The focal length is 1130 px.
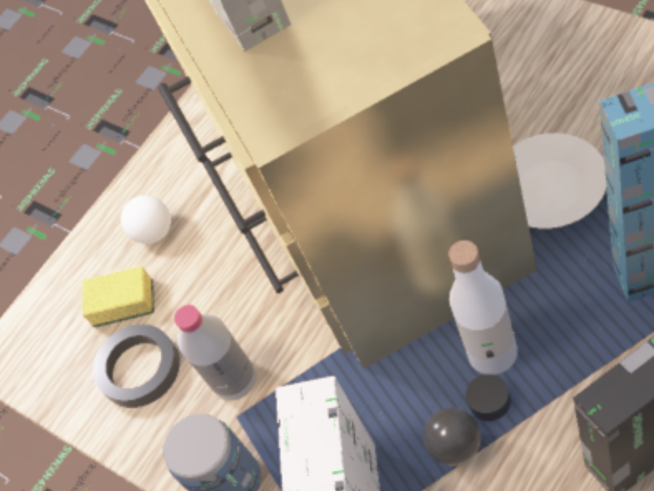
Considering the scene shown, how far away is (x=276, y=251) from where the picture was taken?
60.15 inches

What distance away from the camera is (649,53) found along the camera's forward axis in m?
1.544

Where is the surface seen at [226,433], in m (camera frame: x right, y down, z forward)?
(-0.112, 0.210, 1.263)

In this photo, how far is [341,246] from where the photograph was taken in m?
1.192

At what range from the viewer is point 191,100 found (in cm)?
171.7

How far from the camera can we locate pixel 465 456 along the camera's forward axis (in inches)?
49.48

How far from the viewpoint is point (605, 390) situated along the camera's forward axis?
1100 mm

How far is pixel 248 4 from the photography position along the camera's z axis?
3.593 feet

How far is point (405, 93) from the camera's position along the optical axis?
1065mm

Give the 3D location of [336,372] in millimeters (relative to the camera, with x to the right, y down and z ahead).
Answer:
(11, 158, 1402)

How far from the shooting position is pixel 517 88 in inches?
61.84

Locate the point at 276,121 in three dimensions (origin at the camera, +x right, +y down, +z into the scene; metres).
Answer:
(-0.047, -0.116, 1.076)
